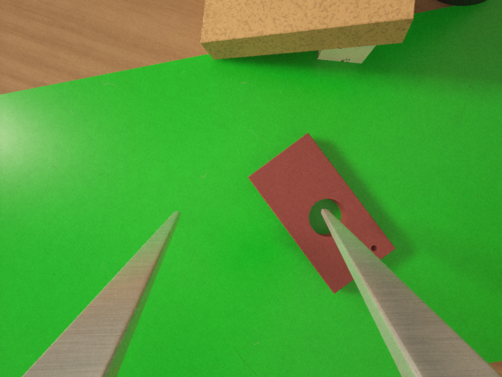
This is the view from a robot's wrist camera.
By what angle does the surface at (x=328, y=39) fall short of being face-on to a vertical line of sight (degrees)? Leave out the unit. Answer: 90
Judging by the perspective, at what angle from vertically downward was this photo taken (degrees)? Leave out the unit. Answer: 2
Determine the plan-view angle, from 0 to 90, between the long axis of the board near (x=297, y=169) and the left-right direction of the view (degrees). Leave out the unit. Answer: 54
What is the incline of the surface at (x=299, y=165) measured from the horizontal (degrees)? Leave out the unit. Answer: 0
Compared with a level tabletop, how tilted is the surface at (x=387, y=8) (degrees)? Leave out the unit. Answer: 17
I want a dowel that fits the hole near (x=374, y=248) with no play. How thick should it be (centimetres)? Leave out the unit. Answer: 0.4
